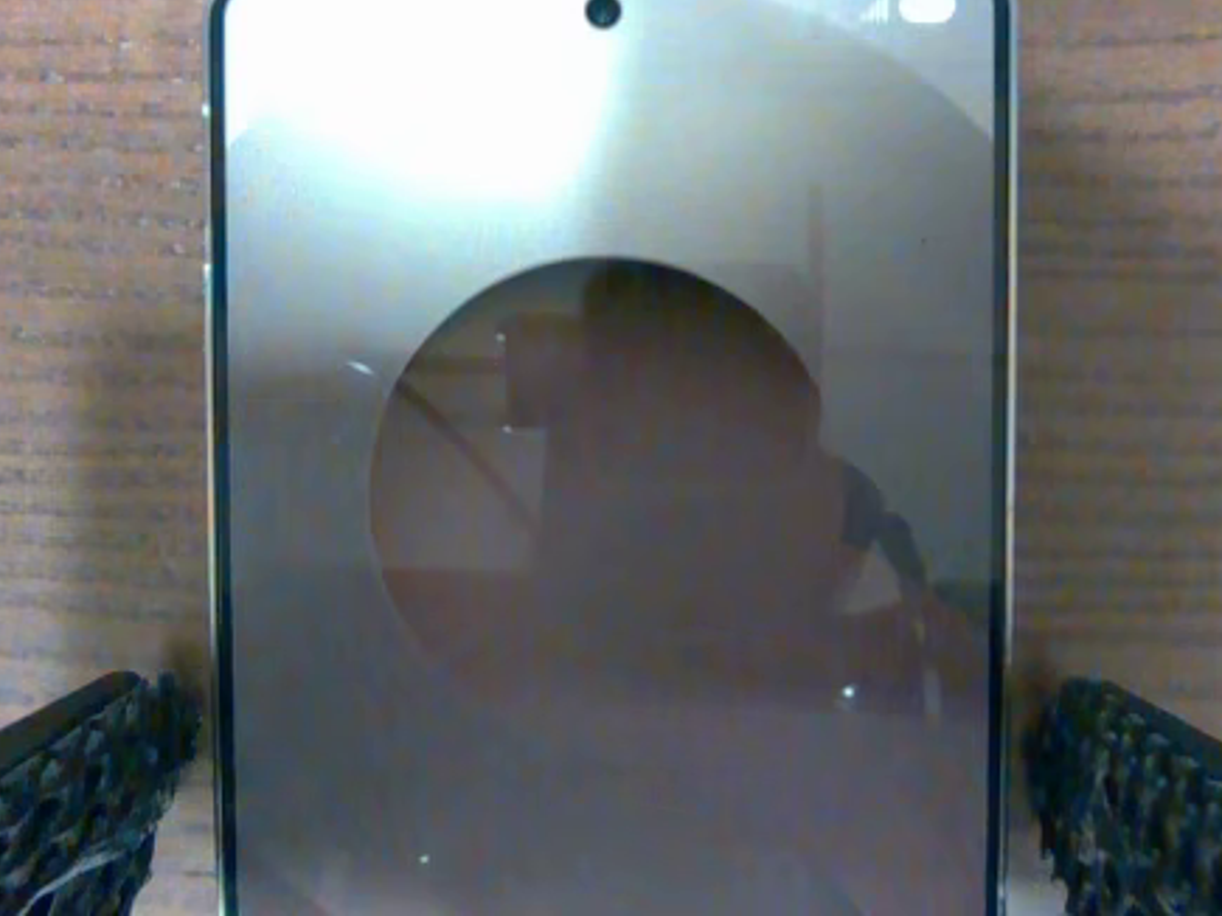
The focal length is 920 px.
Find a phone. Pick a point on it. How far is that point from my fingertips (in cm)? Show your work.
Where the fingertips would meet: pixel (605, 734), depth ≈ 9.5 cm
Phone: pixel (611, 271), depth ≈ 8.6 cm
Ahead = object depth - fingertip depth = 8.6 - 9.5 = -0.9 cm
Right of the fingertips ≈ 0.1 cm
Down from the fingertips ≈ -4.7 cm
Distance = sqrt(ahead^2 + right^2 + down^2) = sqrt((-0.9)^2 + 0.1^2 + (-4.7)^2) = 4.8 cm
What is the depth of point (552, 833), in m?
0.088
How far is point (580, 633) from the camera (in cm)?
8.8
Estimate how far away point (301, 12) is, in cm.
8.4
